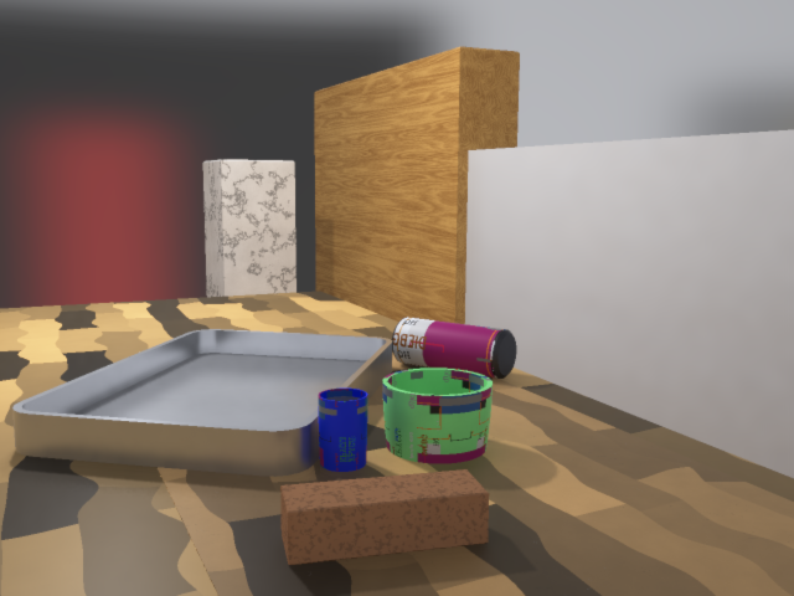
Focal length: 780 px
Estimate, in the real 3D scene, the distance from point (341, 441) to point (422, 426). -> around 6.1 centimetres
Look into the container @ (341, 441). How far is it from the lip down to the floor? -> around 5.0 centimetres
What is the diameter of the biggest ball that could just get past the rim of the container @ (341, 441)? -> around 3.4 centimetres
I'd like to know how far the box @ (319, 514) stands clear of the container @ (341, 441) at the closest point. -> around 9.1 centimetres
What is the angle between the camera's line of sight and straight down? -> around 81 degrees
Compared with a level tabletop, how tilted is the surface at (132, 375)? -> around 90 degrees
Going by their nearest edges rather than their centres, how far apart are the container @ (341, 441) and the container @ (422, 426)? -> around 2.1 centimetres
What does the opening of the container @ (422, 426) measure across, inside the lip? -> around 7.8 centimetres
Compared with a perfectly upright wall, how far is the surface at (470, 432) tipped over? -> around 5 degrees
